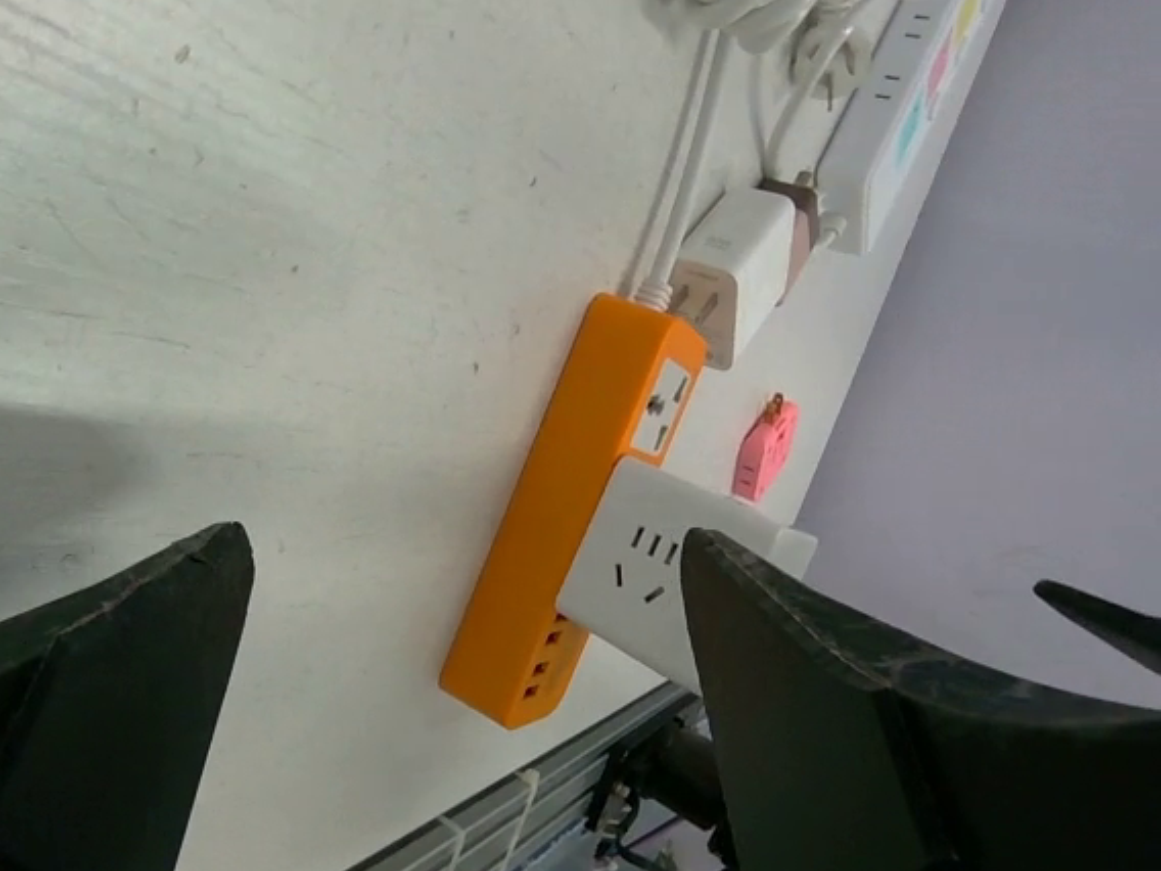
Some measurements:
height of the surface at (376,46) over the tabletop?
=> Its height is 0 mm.
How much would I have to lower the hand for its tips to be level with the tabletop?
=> The tips are 59 mm up.
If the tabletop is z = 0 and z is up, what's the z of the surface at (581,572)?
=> It's 36 mm up.
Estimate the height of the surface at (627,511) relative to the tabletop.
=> Its height is 42 mm.
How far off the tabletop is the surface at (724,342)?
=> Its height is 26 mm.
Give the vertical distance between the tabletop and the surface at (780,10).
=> It's 36 mm up.
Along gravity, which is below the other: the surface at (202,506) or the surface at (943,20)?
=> It's the surface at (202,506).
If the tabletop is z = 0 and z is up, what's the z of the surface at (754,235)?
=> Its height is 26 mm.
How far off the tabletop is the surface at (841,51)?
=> It's 17 mm up.
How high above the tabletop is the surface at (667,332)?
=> Its height is 30 mm.
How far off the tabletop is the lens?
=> It's 130 mm up.
